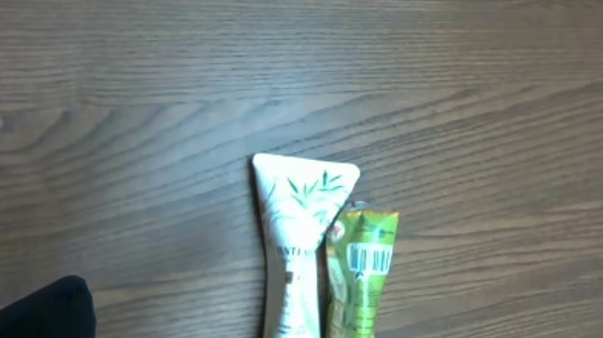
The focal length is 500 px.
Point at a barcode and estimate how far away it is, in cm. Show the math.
Position in the image: (369, 257)
Edge pixels: (348, 258), (391, 258)
Apparent size = 391 − 348 = 43 px
Actual size ≈ 2.9 cm
Depth = focal length × actual size ÷ apparent size = 500 × 2.9 ÷ 43 = 33.7 cm
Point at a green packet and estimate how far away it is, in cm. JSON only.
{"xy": [363, 228], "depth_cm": 33.6}
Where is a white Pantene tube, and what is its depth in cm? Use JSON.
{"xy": [305, 188], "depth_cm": 35.5}
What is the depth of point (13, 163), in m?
0.321
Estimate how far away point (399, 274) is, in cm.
40.8
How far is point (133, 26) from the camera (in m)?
0.357
